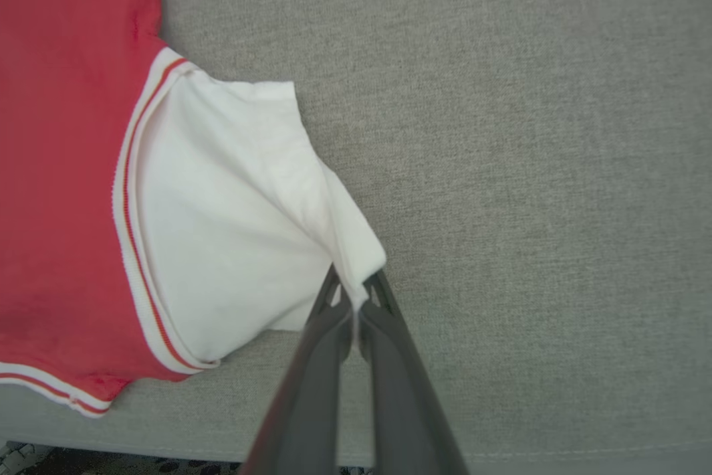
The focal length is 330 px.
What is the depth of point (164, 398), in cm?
16.4
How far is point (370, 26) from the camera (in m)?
0.153
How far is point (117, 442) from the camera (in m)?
0.169
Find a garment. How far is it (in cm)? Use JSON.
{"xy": [50, 74], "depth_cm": 16.6}
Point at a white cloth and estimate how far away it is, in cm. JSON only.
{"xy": [252, 218], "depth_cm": 13.1}
